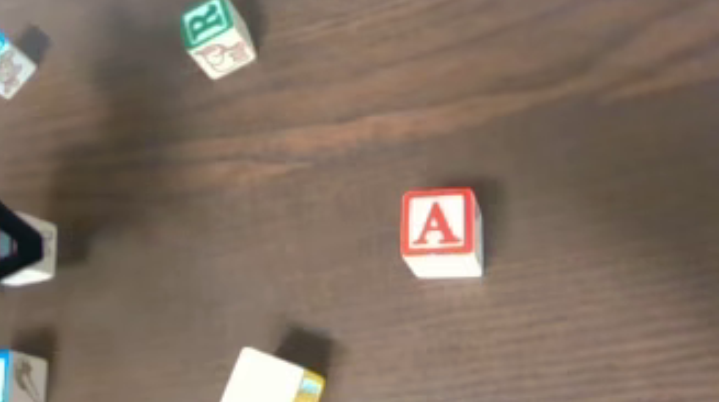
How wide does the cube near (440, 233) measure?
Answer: I'd put it at 3.3 cm.
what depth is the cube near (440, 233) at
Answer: About 29.7 cm.
